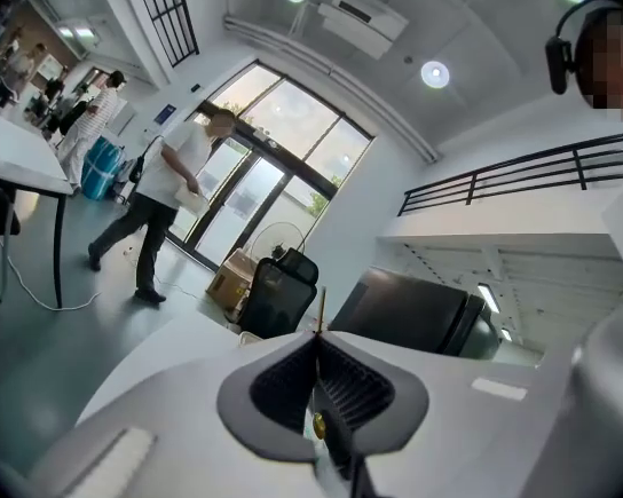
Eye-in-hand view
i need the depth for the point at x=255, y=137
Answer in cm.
292.9 cm

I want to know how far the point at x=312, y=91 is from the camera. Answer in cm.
316.0 cm

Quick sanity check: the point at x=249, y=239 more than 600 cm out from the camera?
no

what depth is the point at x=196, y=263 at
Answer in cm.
276.1 cm

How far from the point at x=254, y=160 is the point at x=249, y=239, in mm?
1524 mm

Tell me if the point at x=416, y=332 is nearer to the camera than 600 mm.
yes

